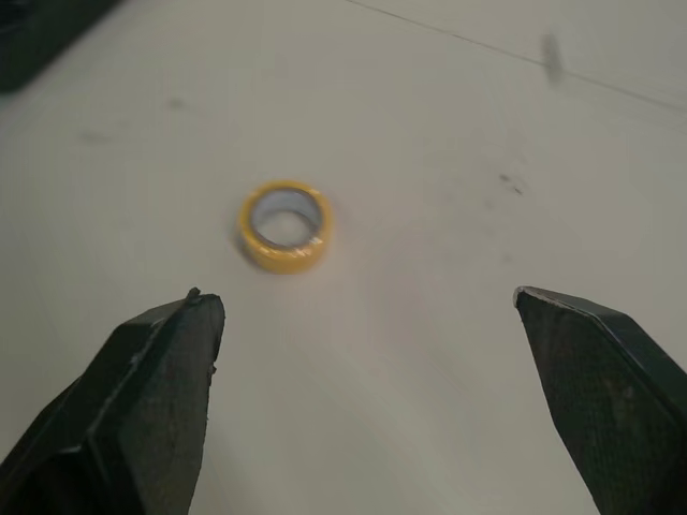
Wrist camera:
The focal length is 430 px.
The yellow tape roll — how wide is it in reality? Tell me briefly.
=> Something like 0.045 m.
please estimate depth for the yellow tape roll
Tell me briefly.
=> About 0.225 m.
